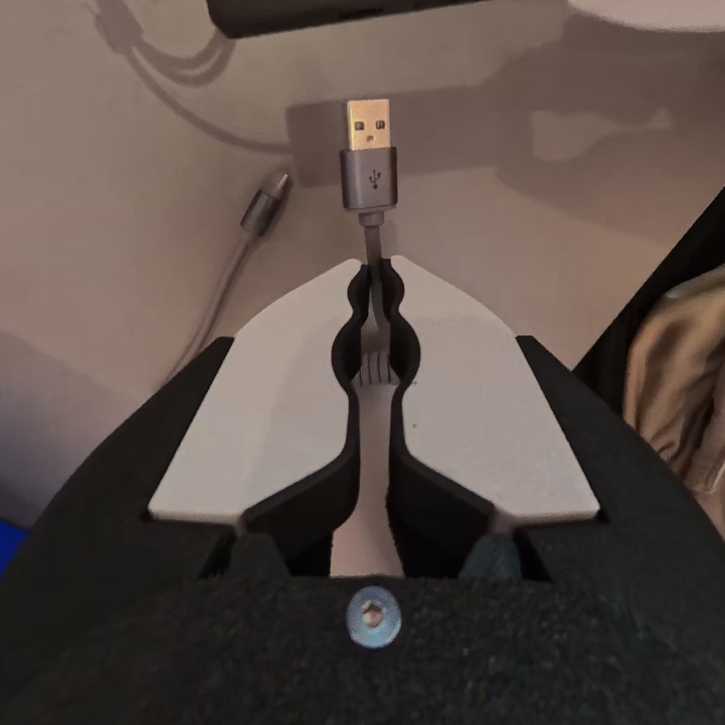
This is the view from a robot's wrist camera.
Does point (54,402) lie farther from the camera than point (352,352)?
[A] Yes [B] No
A

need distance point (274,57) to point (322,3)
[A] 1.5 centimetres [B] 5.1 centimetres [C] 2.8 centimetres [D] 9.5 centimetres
D

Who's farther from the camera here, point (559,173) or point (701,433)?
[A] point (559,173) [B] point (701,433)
B

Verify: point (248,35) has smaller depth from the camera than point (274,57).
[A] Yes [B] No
A

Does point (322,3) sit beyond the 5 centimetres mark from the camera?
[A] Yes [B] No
A

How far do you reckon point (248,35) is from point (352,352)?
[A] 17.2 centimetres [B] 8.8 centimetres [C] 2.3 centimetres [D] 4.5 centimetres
B

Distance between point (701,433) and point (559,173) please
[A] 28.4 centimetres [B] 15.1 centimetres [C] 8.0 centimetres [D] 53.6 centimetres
A

